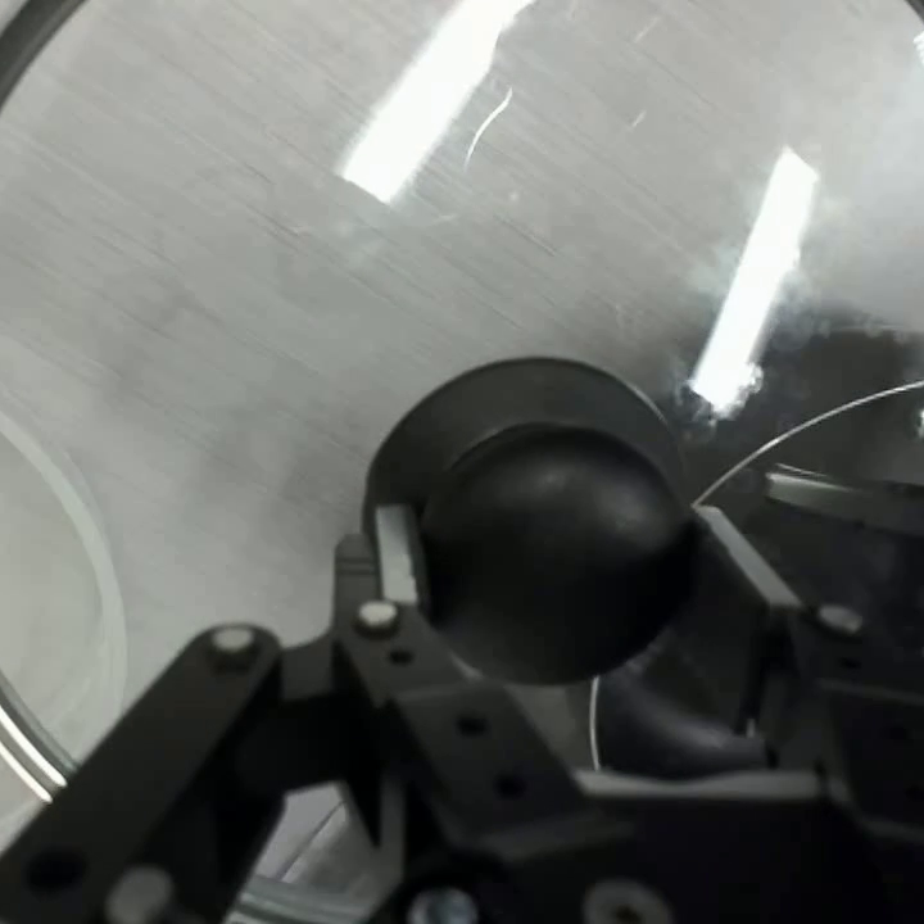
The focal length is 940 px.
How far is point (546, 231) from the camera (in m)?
0.38
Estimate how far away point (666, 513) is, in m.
0.15
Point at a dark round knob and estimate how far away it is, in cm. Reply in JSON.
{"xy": [555, 517], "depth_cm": 14.8}
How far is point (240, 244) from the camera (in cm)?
37.8
